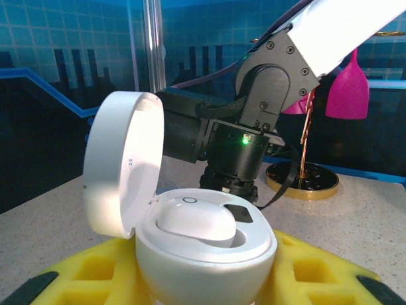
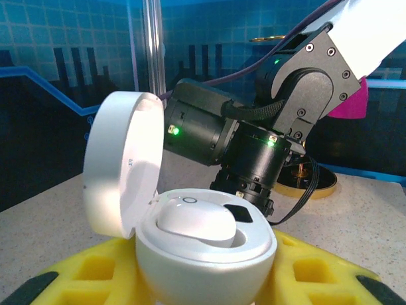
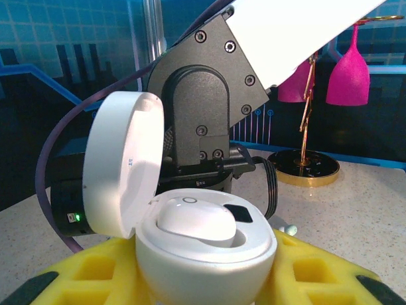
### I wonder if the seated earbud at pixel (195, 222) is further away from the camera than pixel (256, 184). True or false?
False

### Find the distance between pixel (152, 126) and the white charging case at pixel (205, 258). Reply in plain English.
I get 4.9 centimeters.

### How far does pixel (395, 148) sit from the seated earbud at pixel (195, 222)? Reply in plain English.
Around 71.6 centimeters.

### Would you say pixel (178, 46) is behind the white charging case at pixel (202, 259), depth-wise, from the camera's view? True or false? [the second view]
True

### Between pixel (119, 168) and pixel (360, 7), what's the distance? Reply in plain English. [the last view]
The distance is about 17.4 centimeters.

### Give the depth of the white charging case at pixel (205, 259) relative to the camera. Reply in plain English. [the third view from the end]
5.6 centimeters, roughly.

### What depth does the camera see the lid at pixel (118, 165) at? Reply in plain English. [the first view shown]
Roughly 5.6 centimeters.

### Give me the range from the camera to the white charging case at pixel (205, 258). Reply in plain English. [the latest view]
I'd estimate 6.7 centimeters.

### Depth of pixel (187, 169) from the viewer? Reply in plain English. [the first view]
Somewhere near 66.8 centimeters.

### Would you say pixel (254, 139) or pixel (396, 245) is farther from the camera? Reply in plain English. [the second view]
Pixel (396, 245) is deeper.

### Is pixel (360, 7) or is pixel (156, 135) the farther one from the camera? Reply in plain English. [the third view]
The farther one is pixel (360, 7).

